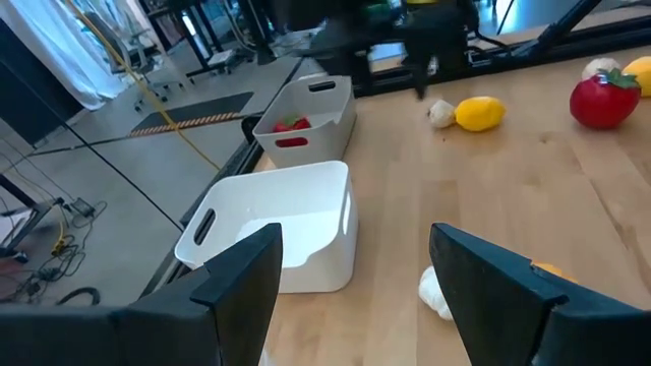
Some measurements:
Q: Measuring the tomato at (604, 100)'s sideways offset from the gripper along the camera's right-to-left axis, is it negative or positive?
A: negative
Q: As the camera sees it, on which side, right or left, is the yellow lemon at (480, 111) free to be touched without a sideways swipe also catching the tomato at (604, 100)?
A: left
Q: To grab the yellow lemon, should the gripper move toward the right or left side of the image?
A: right
